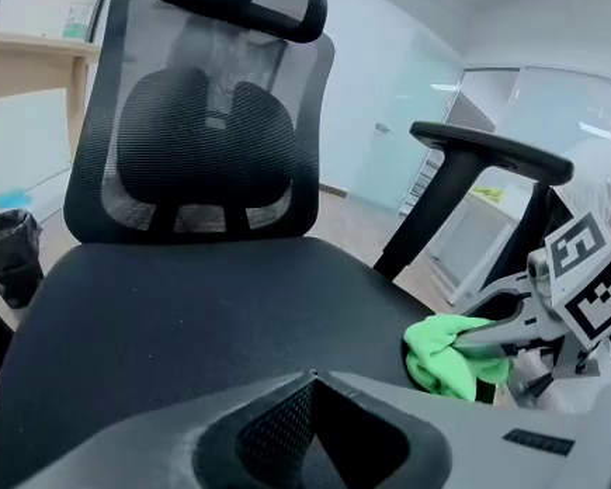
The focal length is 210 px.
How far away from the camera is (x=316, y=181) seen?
1.481 feet

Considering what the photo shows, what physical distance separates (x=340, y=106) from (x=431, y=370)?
2.83 m

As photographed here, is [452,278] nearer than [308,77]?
No

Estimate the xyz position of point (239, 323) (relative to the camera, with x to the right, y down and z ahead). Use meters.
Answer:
(-0.065, 0.076, 0.192)

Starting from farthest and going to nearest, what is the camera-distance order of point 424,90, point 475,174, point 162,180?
1. point 424,90
2. point 162,180
3. point 475,174

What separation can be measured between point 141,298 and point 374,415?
22.7cm

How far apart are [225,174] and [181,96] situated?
15.3 cm

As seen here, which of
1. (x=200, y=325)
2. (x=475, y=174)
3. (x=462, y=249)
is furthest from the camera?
(x=462, y=249)

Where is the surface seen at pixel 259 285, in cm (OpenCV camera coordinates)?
(-5.8, 5.0, 25.5)

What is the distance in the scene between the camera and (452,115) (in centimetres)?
248.9

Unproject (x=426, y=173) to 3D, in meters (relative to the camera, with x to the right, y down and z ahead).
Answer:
(1.869, -1.154, 3.006)

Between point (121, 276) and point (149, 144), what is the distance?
0.672 feet

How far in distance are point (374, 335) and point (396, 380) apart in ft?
0.18

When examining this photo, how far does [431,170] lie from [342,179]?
1514mm

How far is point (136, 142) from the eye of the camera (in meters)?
0.26

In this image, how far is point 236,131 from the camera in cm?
35.3

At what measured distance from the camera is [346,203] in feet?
9.17

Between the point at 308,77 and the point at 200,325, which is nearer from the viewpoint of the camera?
the point at 200,325

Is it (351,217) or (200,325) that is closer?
(200,325)

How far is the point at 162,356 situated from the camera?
0.444ft

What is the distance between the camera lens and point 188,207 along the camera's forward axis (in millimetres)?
407

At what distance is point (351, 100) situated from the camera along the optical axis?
230.6 centimetres

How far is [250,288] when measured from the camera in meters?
0.25
